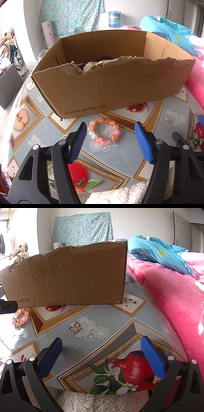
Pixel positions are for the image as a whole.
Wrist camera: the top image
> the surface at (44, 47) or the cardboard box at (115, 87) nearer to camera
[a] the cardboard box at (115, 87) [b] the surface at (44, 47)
a
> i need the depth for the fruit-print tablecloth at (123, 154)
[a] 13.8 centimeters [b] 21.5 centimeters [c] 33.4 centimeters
a
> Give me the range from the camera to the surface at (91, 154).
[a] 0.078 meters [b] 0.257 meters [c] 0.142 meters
c
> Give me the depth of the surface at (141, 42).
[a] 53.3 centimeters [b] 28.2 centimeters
b
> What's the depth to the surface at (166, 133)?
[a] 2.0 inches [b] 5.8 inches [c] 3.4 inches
b
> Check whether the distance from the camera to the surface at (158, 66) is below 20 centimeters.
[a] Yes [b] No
a
